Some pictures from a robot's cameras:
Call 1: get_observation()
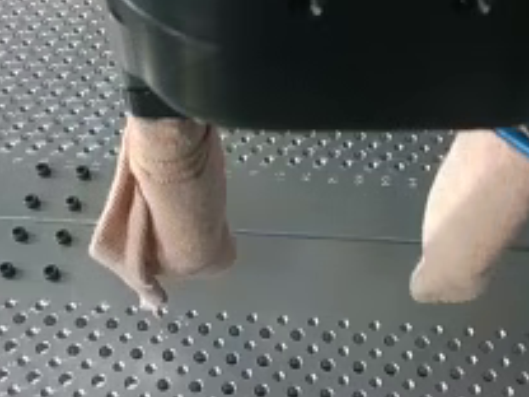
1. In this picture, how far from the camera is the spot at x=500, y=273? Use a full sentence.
Along the camera's viewing axis, the spot at x=500, y=273 is 527 millimeters out.
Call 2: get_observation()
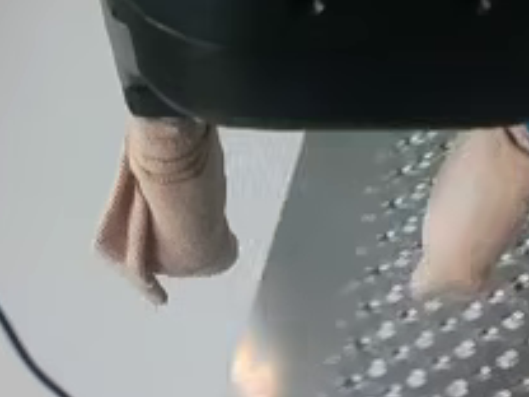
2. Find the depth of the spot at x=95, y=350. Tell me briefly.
The spot at x=95, y=350 sits 432 millimeters from the camera.
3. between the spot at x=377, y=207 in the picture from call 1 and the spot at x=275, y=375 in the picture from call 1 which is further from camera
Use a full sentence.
Between the spot at x=377, y=207 in the picture from call 1 and the spot at x=275, y=375 in the picture from call 1, the more distant from the lens is the spot at x=377, y=207 in the picture from call 1.
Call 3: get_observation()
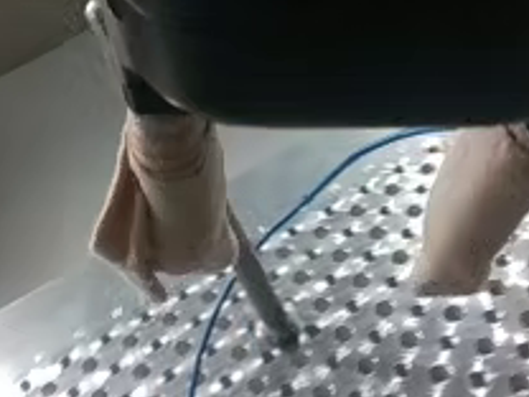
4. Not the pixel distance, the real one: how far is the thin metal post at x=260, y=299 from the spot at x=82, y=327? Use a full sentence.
The vector from the thin metal post at x=260, y=299 to the spot at x=82, y=327 has a length of 112 millimeters.
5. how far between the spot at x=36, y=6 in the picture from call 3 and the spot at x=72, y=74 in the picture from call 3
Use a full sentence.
The direct distance between the spot at x=36, y=6 in the picture from call 3 and the spot at x=72, y=74 in the picture from call 3 works out to 314 millimeters.
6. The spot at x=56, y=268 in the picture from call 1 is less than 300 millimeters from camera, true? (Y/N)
N
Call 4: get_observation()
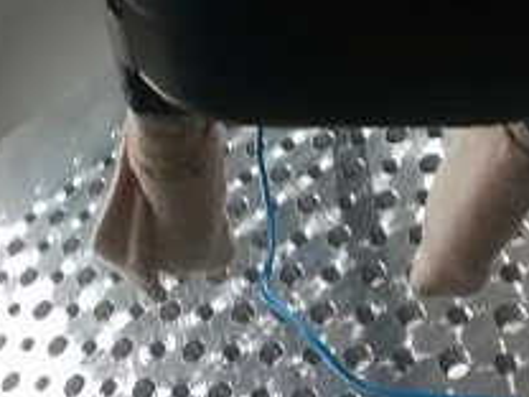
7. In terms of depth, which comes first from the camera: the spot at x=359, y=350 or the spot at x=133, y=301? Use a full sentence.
From the camera's viewpoint, the closer of the spot at x=359, y=350 and the spot at x=133, y=301 is the spot at x=359, y=350.
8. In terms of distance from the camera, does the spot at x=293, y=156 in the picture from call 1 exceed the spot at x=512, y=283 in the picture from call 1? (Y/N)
Y
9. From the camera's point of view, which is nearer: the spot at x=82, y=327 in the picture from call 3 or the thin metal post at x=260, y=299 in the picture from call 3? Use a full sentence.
Weighing the spot at x=82, y=327 in the picture from call 3 against the thin metal post at x=260, y=299 in the picture from call 3 for camera distance, the nearer is the thin metal post at x=260, y=299 in the picture from call 3.
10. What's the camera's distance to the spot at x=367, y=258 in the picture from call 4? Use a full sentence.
The picture puts the spot at x=367, y=258 in the picture from call 4 at a depth of 244 millimeters.
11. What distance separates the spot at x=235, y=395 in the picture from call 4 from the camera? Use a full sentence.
The spot at x=235, y=395 in the picture from call 4 lies at roughly 233 millimeters from the camera.
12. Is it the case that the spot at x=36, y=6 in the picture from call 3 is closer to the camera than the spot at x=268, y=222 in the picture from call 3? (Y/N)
N
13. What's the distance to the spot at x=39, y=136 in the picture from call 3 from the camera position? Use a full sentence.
From where the picture was taken, the spot at x=39, y=136 in the picture from call 3 is about 2022 millimeters away.
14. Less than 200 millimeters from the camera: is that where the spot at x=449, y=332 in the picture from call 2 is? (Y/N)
N
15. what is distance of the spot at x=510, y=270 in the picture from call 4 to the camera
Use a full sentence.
Measured from the camera, the spot at x=510, y=270 in the picture from call 4 is 222 millimeters away.
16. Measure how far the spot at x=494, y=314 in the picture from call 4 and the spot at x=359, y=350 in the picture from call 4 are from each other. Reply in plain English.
Straight-line distance, the spot at x=494, y=314 in the picture from call 4 to the spot at x=359, y=350 in the picture from call 4: 40 millimeters.
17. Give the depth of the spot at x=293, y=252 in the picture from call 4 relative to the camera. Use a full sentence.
The spot at x=293, y=252 in the picture from call 4 has a depth from the camera of 257 millimeters.
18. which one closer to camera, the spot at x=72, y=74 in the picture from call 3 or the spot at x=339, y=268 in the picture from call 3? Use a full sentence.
In the comparison between the spot at x=72, y=74 in the picture from call 3 and the spot at x=339, y=268 in the picture from call 3, the closer to the camera is the spot at x=339, y=268 in the picture from call 3.
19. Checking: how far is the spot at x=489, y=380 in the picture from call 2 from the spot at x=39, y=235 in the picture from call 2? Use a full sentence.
The estimated distance from the spot at x=39, y=235 in the picture from call 2 to the spot at x=489, y=380 in the picture from call 2 is 274 millimeters.
